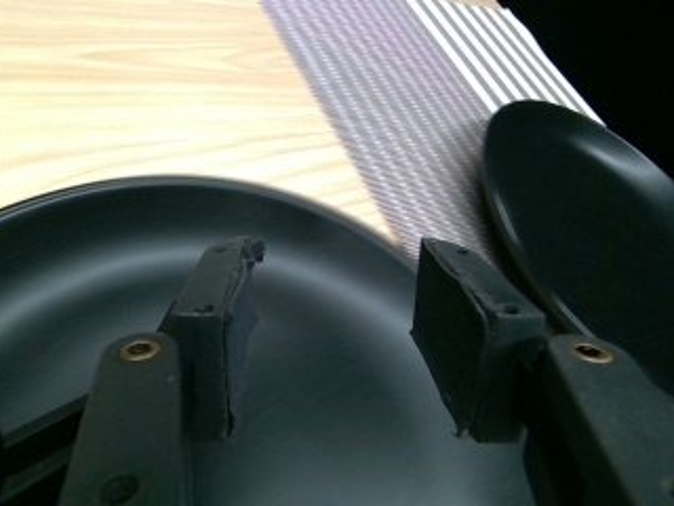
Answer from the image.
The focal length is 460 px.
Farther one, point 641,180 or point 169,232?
point 641,180
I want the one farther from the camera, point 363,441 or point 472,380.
point 363,441
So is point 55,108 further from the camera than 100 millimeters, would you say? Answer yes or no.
yes
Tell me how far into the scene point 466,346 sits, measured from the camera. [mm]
83
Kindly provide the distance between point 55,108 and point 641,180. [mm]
382
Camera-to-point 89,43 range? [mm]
210
